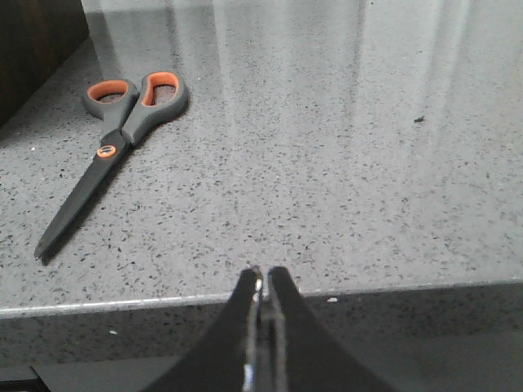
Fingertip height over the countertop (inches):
1.5
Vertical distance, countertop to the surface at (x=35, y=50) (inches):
1.1
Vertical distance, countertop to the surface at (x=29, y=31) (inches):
1.7
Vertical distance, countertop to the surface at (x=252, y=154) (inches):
0.0
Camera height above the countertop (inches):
5.3
